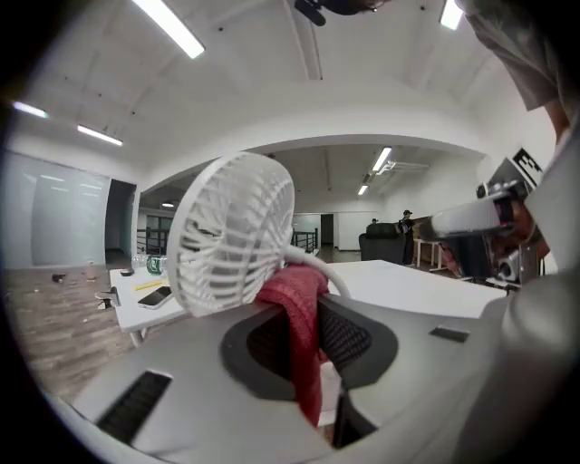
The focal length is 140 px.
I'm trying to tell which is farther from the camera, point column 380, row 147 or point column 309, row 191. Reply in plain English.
That would be point column 309, row 191.

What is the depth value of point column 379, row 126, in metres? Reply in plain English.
Its depth is about 1.32 m.

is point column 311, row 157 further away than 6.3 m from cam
no

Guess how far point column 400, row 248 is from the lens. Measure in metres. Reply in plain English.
About 1.21 m from the camera.

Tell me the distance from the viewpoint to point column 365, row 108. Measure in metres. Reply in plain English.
It's 1.36 m away.

